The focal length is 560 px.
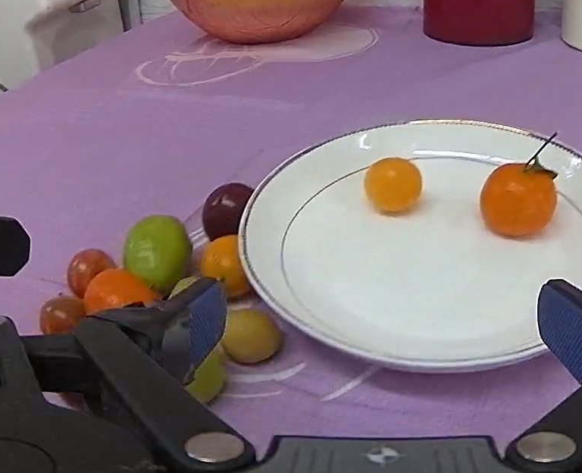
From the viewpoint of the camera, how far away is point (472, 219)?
0.301 meters

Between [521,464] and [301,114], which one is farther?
[301,114]

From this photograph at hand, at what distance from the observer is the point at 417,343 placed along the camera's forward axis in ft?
0.782

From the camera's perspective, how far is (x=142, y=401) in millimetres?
71

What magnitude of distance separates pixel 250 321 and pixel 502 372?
110 mm

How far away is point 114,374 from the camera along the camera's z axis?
0.252 ft

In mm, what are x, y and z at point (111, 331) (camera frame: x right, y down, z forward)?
(-30, 16, 90)

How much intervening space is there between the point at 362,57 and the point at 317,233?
314 mm

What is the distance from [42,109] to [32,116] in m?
0.016

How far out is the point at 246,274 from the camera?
0.825 ft

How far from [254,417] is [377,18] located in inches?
23.06

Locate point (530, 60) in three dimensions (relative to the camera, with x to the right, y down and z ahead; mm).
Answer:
(239, -174, 511)

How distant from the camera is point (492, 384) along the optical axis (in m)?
0.221

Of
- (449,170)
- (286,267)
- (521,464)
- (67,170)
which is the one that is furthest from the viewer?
(67,170)

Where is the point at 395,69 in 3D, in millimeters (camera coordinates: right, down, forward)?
(100, -162, 527)

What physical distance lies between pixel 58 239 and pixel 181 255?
0.379 feet

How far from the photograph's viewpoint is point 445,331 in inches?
9.51

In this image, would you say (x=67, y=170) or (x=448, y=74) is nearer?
(x=67, y=170)

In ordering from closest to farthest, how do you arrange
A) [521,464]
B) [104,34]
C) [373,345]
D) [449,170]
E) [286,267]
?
[521,464]
[373,345]
[286,267]
[449,170]
[104,34]

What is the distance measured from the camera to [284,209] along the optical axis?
31.2 centimetres

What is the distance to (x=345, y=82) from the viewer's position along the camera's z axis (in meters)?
0.509

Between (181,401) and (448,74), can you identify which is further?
(448,74)

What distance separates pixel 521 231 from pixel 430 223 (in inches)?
2.04
